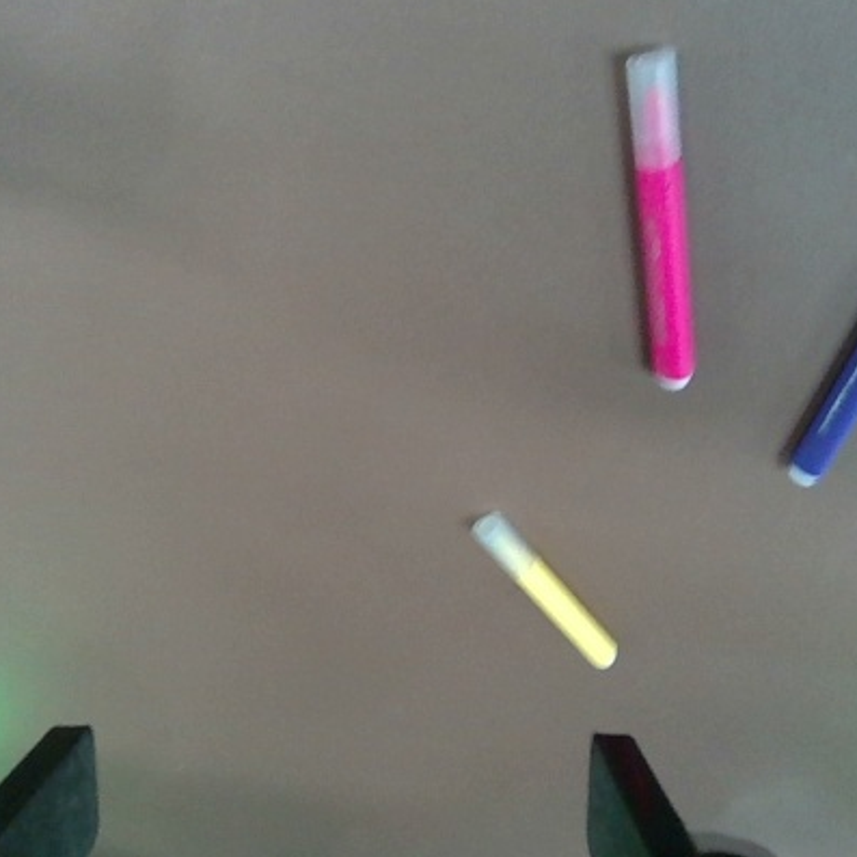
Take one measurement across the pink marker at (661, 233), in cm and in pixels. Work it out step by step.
Physical span ≈ 13.1 cm
Opposite edges: (649, 51), (672, 389)
Apparent span = sqrt((672 - 649)^2 + (389 - 51)^2) = 339 px
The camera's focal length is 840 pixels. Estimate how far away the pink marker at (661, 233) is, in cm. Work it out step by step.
Depth = focal length * physical span / apparent span = 840 * 13.1 / 339 = 32.5 cm
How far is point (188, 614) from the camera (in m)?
0.46
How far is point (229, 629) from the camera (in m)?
0.47
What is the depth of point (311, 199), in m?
0.30
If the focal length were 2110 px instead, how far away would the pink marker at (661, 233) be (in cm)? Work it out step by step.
Depth = focal length * physical span / apparent span = 2110 * 13.1 / 339 = 81.5 cm
